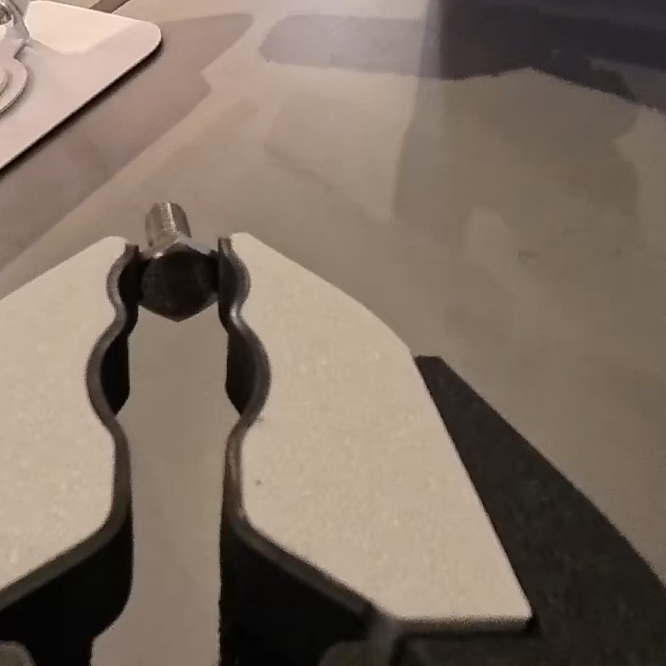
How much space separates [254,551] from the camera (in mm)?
71

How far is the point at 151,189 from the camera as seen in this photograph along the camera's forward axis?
0.309 meters

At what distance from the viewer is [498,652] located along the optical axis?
0.219 feet

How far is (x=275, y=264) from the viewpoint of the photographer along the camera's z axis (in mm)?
115

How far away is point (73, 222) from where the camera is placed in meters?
0.300

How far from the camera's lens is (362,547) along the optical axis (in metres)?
0.073

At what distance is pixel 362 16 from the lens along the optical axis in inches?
14.95

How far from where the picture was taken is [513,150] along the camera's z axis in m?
0.297
